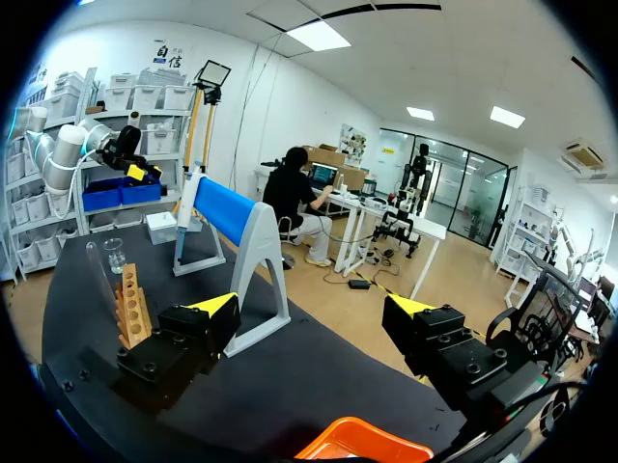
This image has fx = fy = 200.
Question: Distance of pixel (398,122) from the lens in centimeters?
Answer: 491 centimeters.

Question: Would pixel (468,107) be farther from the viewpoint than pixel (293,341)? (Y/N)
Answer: Y.

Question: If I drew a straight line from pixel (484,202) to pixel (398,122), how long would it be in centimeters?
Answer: 322 centimeters.

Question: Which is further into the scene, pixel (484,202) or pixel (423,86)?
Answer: Pixel (484,202).

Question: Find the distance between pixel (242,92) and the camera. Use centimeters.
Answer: 218 centimeters.

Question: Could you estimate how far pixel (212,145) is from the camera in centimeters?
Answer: 220 centimeters.

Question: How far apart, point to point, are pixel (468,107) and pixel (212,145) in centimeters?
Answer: 405 centimeters.

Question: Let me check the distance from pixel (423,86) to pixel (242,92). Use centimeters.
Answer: 274 centimeters.

